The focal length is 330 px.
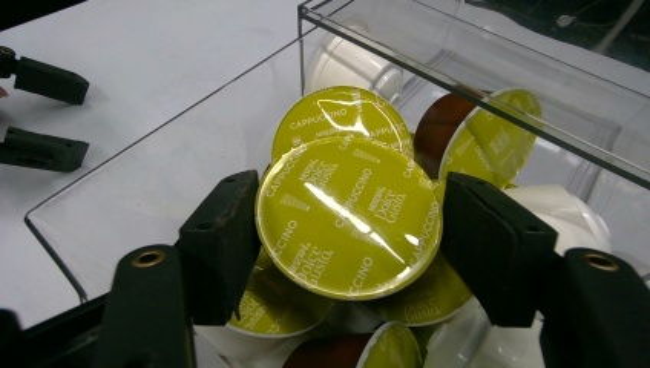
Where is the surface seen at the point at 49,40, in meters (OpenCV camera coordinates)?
(-0.252, -0.133, 0.304)

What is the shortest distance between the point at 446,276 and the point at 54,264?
0.21 meters

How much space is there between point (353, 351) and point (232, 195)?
48mm

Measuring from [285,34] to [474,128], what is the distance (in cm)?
25.2

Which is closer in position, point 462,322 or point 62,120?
point 462,322

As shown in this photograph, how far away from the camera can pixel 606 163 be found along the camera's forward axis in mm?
94

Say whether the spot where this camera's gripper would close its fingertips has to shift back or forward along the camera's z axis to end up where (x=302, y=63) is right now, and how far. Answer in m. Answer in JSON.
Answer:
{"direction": "forward", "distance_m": 0.034}

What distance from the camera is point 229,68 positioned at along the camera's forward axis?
0.951ft

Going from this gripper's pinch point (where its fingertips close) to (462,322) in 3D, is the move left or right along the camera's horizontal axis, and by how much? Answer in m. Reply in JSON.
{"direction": "right", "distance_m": 0.029}

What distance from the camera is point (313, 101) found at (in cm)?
12.5

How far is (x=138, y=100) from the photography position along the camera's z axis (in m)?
0.26

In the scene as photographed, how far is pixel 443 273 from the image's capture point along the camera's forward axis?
9.9 centimetres

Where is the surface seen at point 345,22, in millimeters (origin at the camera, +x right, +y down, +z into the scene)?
(10, -72, 146)

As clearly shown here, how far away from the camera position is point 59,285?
17.8cm

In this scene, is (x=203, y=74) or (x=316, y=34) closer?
(x=316, y=34)

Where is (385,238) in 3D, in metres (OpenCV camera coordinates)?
(0.015, 0.013, 0.081)

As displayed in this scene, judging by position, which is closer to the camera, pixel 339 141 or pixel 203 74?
pixel 339 141

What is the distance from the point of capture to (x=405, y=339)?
0.09 m

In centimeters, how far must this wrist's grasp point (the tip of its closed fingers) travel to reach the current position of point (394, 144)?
3.0

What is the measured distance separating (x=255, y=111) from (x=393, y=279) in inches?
3.52

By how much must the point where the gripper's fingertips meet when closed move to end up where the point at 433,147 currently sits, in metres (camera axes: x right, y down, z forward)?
(0.036, -0.023, 0.023)

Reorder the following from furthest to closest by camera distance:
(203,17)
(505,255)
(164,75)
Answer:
(203,17), (164,75), (505,255)

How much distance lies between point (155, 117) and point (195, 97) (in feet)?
0.11

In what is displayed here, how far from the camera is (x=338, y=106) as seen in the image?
0.12 m

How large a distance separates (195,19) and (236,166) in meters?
0.26

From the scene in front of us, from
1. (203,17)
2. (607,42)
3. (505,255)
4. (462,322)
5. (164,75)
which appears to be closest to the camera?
(505,255)

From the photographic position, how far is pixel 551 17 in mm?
235
